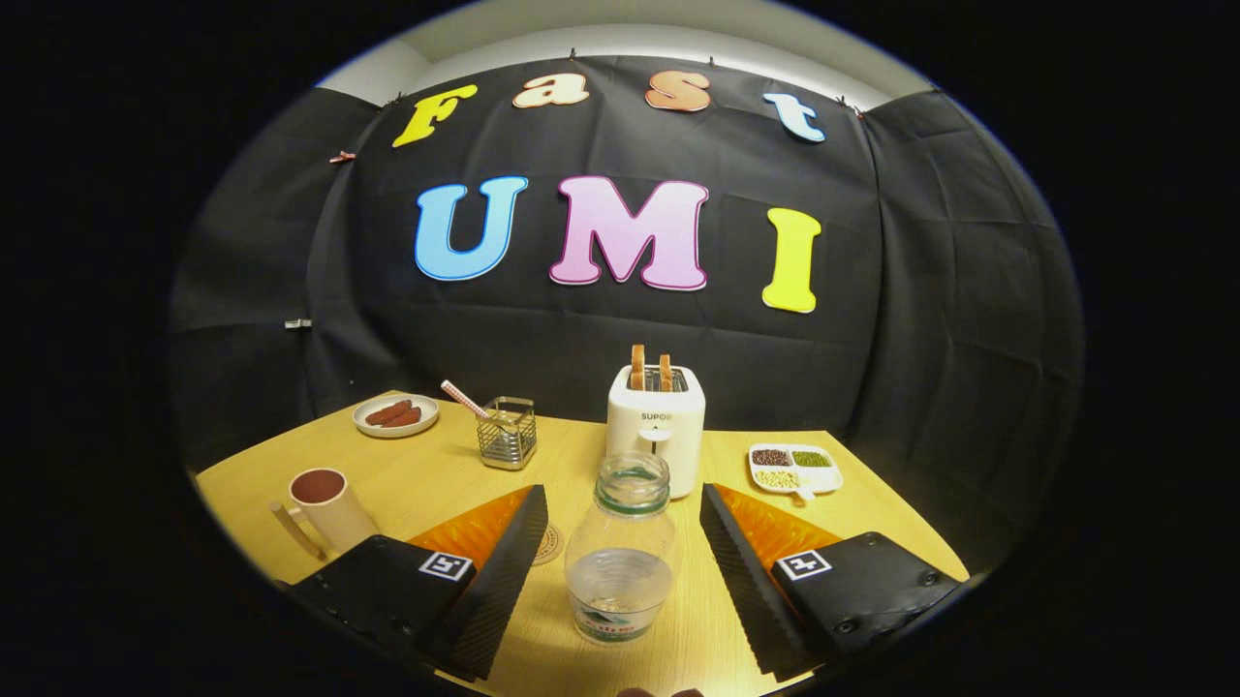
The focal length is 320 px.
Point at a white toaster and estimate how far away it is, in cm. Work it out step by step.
Position in the image: (656, 419)
Endpoints: (607, 427), (702, 434)
Apparent span = √((702 - 607)² + (434 - 427)²) = 95 px
Real span ≈ 11.6 cm
Depth = focal length · real span / apparent span = 320 · 11.6 / 95 = 39.1 cm
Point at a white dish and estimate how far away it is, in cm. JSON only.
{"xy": [820, 480], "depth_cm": 39.0}
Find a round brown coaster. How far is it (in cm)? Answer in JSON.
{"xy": [553, 538], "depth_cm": 29.2}
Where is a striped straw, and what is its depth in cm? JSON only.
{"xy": [449, 388], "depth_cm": 40.7}
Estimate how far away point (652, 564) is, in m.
0.122
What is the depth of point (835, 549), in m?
0.064
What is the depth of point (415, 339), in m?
0.716
